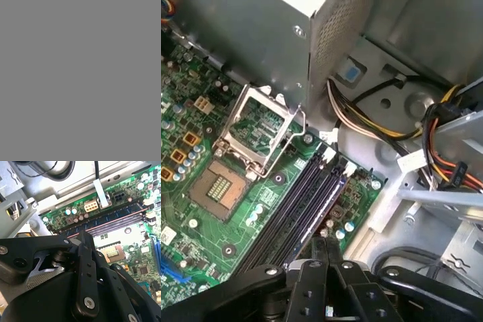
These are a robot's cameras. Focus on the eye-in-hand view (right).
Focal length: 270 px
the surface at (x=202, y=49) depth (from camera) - 0.237 metres.
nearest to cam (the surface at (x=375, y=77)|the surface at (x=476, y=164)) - The surface at (x=476, y=164).
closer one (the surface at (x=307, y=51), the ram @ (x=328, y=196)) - The surface at (x=307, y=51).
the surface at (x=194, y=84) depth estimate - 0.230 metres.
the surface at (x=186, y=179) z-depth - 0.222 metres.
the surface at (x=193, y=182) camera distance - 0.220 metres.
